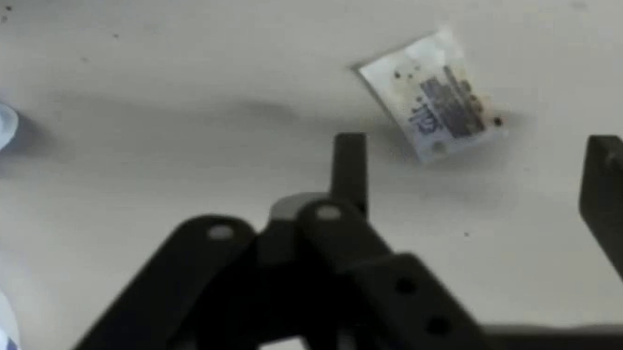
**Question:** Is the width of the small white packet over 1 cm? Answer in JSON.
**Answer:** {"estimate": true}

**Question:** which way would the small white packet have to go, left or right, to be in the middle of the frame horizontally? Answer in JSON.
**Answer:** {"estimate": "left"}

